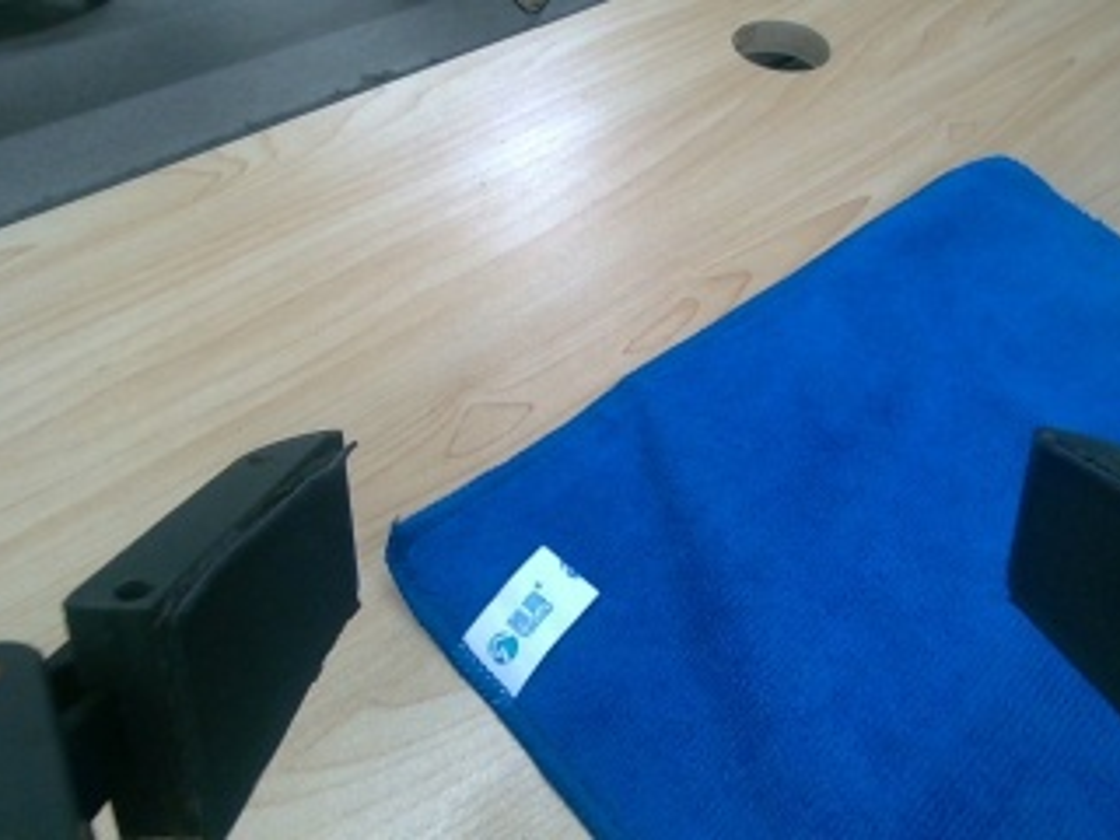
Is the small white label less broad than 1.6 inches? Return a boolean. true
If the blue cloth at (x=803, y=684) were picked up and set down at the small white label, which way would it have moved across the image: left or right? left
